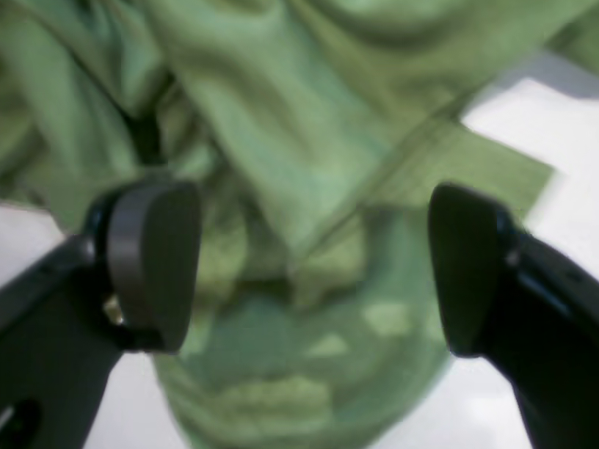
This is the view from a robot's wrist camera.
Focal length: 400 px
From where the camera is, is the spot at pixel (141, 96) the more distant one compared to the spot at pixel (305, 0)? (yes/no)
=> Yes.
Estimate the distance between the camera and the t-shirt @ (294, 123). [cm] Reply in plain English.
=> Looks like 14.7 cm.
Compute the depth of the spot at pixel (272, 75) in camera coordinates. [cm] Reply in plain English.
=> I'd estimate 14.2 cm.
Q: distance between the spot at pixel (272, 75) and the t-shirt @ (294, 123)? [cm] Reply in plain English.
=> Approximately 1.8 cm.
